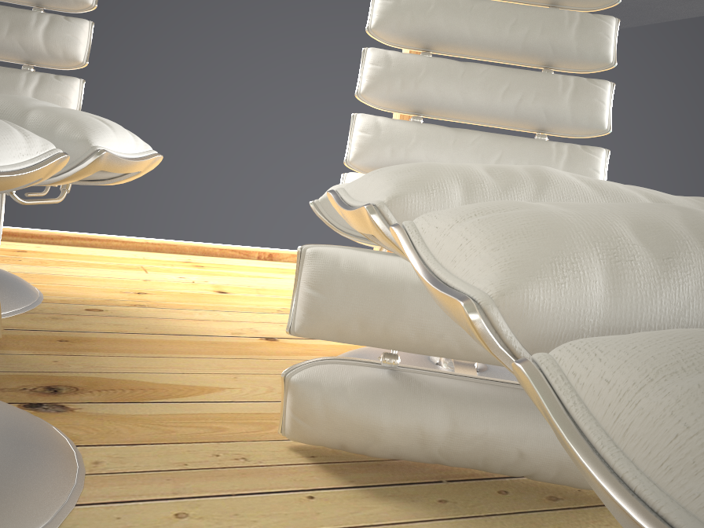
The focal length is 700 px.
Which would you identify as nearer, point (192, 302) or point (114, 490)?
point (114, 490)

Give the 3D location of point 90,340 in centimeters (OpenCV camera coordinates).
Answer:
(-51, 15, 137)

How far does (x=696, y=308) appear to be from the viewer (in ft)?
1.04

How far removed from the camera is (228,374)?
1287 mm

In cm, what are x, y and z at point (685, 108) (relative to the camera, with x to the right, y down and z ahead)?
(155, -72, 318)

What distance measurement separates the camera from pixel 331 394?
939mm

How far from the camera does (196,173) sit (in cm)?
244

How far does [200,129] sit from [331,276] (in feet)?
5.50

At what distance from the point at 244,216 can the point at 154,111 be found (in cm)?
48

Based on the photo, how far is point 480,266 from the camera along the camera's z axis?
0.31 m

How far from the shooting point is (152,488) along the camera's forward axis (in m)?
0.85

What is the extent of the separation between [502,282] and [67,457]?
2.41 ft

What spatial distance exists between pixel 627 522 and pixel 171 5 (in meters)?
2.41

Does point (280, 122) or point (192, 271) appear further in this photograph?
point (280, 122)

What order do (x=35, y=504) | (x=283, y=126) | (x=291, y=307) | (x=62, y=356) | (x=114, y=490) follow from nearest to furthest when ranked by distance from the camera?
(x=35, y=504) < (x=114, y=490) < (x=291, y=307) < (x=62, y=356) < (x=283, y=126)

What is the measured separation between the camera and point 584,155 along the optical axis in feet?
4.79

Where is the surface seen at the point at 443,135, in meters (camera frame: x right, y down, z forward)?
(0.19, -0.27, 1.47)

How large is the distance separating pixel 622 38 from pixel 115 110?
213 cm

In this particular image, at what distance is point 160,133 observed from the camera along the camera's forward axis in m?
2.38

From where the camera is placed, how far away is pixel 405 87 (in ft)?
4.91

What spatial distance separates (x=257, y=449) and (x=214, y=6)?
181 cm

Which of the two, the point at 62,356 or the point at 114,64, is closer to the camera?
the point at 62,356

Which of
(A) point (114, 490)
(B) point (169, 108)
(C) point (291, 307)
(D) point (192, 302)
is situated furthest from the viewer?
(B) point (169, 108)
